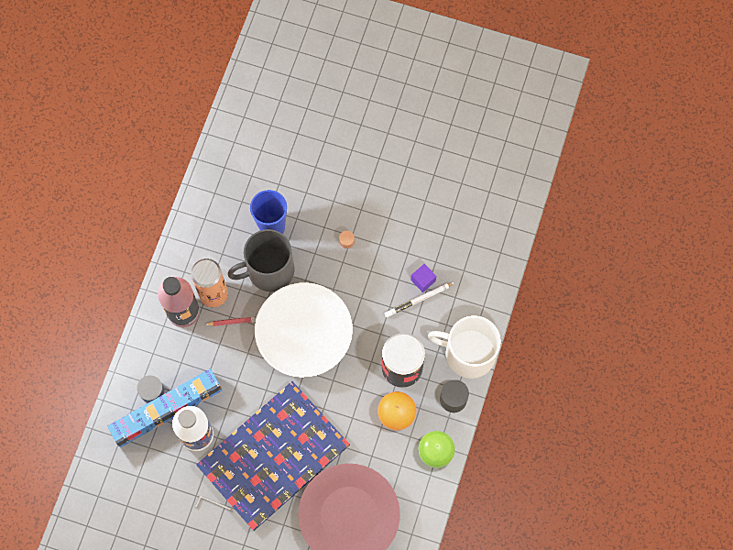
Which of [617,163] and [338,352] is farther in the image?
[617,163]

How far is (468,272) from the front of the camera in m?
2.592

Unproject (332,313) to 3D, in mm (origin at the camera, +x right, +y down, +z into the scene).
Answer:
(-63, 71, 2557)

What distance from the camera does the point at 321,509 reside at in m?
2.459

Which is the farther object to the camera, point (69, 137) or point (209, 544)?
point (69, 137)

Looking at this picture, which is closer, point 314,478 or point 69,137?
point 314,478

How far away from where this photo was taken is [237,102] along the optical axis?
106.11 inches

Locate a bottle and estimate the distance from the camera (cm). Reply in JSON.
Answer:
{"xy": [192, 428], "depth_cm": 237.9}

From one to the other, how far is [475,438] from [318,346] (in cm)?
69.4

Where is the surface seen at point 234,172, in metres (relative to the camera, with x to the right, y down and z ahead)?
(-0.250, -0.193, 2.652)

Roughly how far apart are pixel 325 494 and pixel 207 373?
29.9 centimetres

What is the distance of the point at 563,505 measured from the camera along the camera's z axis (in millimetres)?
3068

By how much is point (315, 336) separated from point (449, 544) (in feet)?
2.404

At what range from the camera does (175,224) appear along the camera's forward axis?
8.600 feet

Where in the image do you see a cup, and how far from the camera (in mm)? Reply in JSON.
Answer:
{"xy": [269, 210], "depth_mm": 2596}

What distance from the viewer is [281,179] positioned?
2648 millimetres

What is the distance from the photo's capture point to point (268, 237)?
2545mm

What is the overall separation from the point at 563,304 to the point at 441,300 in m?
0.701

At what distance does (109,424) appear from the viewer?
8.093 ft
